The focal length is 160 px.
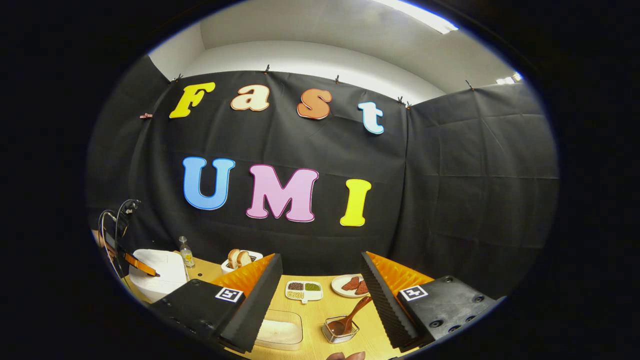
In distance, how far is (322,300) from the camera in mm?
480

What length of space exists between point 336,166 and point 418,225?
66.8cm

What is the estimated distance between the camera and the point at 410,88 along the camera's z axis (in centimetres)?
111.9

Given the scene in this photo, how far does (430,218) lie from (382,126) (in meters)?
0.755

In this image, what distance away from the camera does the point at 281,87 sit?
31.47 inches

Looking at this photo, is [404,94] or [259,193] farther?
[404,94]

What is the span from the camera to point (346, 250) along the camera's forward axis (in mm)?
867

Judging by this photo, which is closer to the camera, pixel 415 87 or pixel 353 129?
pixel 353 129

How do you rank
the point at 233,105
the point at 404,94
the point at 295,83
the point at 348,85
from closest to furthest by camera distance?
the point at 233,105, the point at 295,83, the point at 348,85, the point at 404,94

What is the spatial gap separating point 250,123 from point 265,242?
738 mm

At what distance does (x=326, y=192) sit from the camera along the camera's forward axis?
2.791 feet

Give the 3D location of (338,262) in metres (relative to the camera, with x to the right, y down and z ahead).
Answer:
(0.107, 0.539, 0.851)

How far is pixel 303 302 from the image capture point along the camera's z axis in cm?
44.8

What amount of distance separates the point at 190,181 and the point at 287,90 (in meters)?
0.830

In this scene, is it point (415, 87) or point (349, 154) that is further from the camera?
point (415, 87)

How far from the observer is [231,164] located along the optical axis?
732mm

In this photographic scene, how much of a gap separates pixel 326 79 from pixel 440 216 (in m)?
1.240

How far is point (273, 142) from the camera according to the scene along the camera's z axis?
785 millimetres

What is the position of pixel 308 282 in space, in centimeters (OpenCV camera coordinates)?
(-5.8, 52.6, 61.2)

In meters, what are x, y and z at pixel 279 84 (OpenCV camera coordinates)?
(-0.258, -0.707, 0.798)

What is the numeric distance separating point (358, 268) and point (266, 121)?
115.4cm

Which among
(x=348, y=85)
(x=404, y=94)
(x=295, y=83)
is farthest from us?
(x=404, y=94)

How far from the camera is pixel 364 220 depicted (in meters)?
0.903
